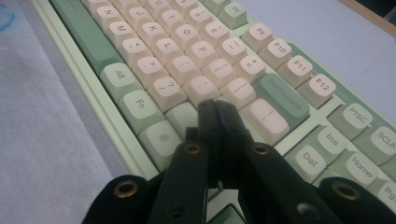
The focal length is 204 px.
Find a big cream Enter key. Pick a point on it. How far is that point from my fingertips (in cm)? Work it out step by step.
Where the fingertips would meet: at (213, 124), depth: about 11.2 cm
Big cream Enter key: at (263, 118), depth: about 11.6 cm
Ahead = object depth - fingertip depth = 11.6 - 11.2 = 0.4 cm
Right of the fingertips: about 2.9 cm
Down from the fingertips: about -0.3 cm
Straight-line distance = sqrt(ahead^2 + right^2 + down^2) = sqrt(0.4^2 + 2.9^2 + (-0.3)^2) = 2.9 cm
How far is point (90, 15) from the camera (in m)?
0.143
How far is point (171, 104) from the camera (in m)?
0.114
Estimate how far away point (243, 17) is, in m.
0.159
